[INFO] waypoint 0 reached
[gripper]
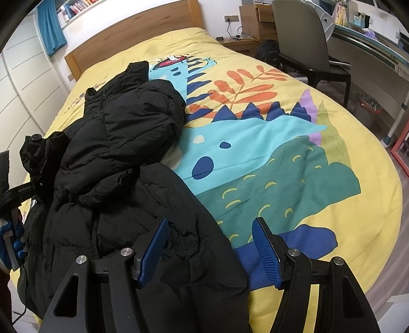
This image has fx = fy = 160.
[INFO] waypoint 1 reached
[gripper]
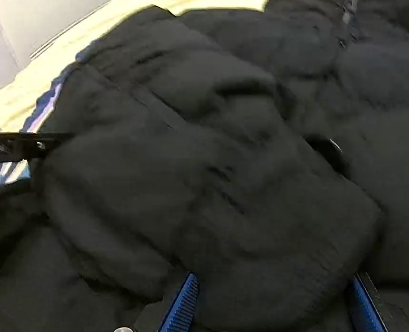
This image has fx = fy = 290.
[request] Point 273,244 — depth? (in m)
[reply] 0.100 m
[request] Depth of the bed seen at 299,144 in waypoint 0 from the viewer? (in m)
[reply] 0.240 m
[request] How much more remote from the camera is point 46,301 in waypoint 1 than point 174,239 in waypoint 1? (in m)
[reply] 0.028 m
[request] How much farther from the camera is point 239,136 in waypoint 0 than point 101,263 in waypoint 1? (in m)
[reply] 0.152 m
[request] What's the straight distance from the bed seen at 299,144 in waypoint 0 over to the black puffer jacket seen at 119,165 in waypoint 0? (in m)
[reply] 0.292 m
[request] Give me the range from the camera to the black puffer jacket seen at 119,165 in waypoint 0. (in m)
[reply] 0.228 m
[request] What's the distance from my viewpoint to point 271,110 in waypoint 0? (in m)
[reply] 0.321 m
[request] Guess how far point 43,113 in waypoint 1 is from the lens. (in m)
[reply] 0.428 m
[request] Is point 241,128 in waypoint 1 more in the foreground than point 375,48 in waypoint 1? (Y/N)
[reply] Y
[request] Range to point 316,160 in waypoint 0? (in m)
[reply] 0.224 m
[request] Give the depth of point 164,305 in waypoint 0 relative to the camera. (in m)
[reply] 0.108 m
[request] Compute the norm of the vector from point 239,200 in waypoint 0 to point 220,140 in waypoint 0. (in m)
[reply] 0.118 m
